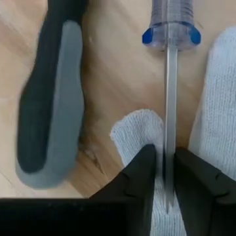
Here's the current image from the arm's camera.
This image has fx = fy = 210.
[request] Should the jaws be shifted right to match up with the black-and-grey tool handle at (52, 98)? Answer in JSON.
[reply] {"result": false}
